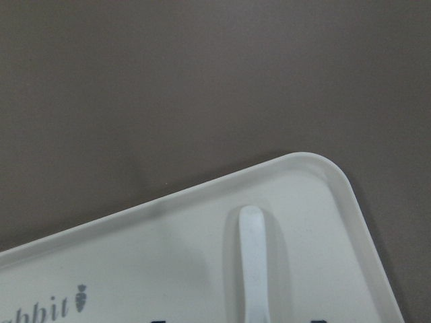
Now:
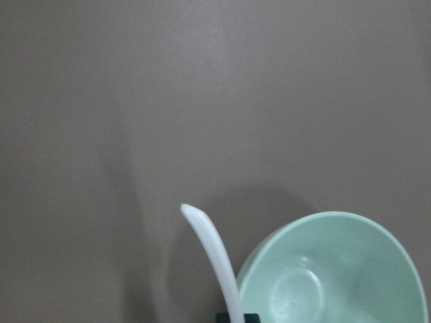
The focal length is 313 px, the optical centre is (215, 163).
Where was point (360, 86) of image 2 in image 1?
out of view
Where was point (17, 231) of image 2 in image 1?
out of view
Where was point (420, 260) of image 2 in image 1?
out of view
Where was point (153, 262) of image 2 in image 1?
out of view
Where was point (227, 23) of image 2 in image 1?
out of view
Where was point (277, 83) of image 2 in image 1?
out of view
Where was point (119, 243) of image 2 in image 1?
out of view
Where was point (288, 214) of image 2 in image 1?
out of view
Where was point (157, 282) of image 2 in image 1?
out of view
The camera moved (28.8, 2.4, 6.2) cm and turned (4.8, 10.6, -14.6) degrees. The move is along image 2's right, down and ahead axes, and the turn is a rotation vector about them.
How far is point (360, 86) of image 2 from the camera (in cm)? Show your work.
Match in image 1: out of view, so can't triangulate
Depth by eye ≈ 29.0 cm
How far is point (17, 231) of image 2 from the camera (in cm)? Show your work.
Match in image 1: out of view, so can't triangulate
Depth by eye ≈ 19.8 cm
